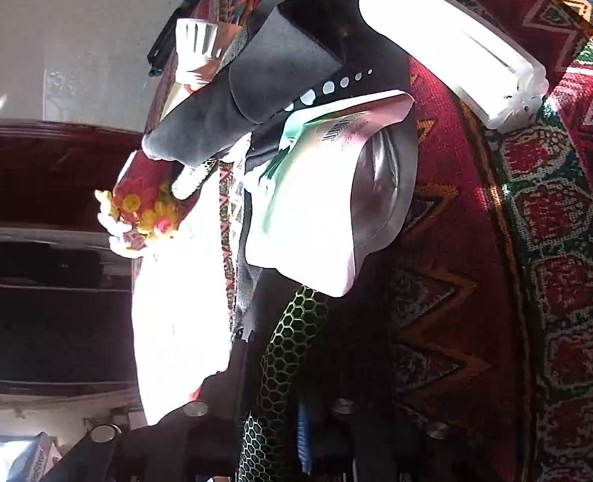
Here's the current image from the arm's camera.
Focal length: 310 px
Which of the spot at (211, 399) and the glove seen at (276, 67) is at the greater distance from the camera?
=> The glove seen at (276, 67).
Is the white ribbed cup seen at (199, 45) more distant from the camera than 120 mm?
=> Yes.
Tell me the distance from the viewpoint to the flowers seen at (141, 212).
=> 256 mm.
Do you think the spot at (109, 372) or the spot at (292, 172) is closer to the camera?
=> The spot at (292, 172).
